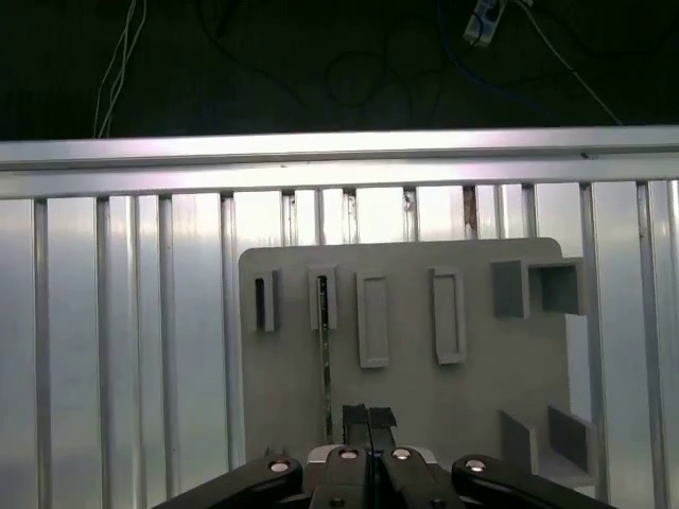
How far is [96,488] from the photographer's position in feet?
0.864

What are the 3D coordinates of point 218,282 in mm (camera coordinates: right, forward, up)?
(-77, 271, -14)

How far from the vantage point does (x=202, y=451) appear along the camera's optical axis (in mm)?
266

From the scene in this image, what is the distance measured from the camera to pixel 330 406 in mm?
261

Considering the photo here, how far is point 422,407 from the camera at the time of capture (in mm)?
264

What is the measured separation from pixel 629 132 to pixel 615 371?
0.162 m

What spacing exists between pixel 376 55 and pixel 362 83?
0.279 ft

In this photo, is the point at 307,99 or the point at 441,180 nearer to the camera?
the point at 441,180

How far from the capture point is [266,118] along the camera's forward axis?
43.57 inches

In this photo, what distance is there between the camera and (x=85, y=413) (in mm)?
264

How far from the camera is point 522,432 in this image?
23.6 cm

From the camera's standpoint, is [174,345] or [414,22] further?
[414,22]

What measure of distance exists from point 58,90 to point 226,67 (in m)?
0.450

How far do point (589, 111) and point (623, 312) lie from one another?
109.9cm

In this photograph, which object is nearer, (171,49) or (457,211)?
(457,211)

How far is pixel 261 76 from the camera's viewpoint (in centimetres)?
111.0

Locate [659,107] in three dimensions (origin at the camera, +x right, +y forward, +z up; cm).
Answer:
(89.4, 115.4, 42.6)
